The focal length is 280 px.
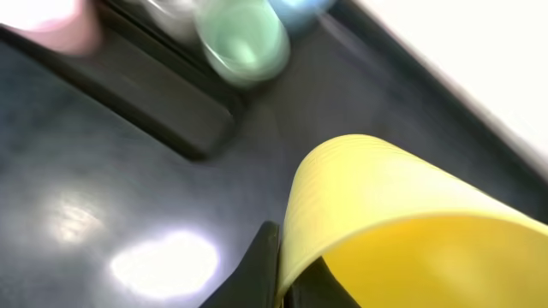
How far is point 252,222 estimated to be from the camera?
33.8cm

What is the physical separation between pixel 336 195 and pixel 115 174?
0.29 meters

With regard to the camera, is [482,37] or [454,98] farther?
[454,98]

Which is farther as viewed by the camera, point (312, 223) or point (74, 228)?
point (74, 228)

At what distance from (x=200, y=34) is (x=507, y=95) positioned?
0.34 m

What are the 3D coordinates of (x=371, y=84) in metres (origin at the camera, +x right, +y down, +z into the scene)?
(0.146, -0.099, 0.391)

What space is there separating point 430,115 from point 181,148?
348 millimetres

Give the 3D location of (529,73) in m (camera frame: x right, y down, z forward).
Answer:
(0.264, -0.082, 0.278)

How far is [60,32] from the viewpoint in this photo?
236 millimetres

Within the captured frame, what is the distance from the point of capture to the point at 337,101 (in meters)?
0.38

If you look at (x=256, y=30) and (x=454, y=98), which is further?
(x=454, y=98)

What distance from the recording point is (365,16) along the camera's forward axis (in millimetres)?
335

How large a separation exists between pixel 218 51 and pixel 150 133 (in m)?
0.12

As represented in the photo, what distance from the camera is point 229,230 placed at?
0.33 m

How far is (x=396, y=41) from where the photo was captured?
0.34 m

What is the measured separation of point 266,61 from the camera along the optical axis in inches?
10.66

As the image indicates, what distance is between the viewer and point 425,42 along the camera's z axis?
0.32m

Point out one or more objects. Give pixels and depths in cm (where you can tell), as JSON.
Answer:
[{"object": "mint cup", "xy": [244, 38], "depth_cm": 27.9}, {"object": "held yellow cup", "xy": [402, 231]}, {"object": "black tray", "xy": [163, 103], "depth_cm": 31.9}]
